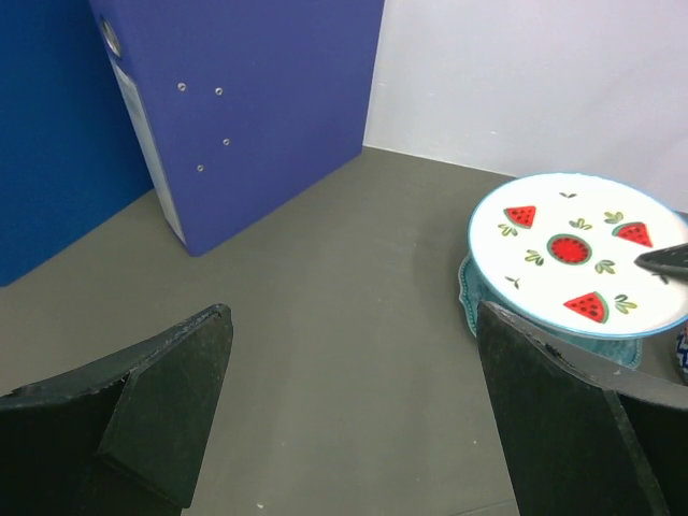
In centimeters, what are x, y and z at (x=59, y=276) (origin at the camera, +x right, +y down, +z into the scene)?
(-30.4, 1.9, 43.6)

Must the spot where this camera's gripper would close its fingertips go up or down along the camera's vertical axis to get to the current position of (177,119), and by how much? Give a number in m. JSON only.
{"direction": "up", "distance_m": 0.133}

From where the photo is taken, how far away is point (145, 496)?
90mm

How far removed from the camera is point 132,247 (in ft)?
1.534

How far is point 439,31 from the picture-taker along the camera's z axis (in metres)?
0.481

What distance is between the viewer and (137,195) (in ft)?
1.664

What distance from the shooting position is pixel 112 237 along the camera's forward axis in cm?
47.4

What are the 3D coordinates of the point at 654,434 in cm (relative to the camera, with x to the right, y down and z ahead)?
(4.4, 2.5, 6.0)

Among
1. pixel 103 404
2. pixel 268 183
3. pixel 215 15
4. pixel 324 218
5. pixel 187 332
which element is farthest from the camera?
pixel 324 218

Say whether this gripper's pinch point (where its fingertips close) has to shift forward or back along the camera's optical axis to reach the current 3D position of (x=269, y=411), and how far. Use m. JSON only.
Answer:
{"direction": "forward", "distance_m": 0.227}

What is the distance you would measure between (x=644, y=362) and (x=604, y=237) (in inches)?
6.13

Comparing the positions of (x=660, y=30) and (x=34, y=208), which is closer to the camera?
(x=34, y=208)

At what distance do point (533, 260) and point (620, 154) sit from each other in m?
0.292

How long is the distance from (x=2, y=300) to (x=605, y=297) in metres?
0.571

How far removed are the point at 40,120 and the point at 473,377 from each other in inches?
18.73

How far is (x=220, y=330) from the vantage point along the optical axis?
0.453ft

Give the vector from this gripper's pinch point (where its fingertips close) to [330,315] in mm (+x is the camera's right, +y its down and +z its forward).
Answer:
(-21, 41, 294)

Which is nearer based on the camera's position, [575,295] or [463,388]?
[575,295]

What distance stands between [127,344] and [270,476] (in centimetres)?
18.6

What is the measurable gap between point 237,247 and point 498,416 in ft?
1.318

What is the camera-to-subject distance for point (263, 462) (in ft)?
1.151

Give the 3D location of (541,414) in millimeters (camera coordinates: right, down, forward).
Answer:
(44, 36, 97)

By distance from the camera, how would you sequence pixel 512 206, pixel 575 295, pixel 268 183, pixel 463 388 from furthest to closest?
1. pixel 268 183
2. pixel 512 206
3. pixel 463 388
4. pixel 575 295

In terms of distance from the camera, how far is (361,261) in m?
0.491

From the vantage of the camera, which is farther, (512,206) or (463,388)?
(512,206)

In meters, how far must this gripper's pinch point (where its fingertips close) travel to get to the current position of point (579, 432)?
0.083

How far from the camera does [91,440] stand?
0.072 meters
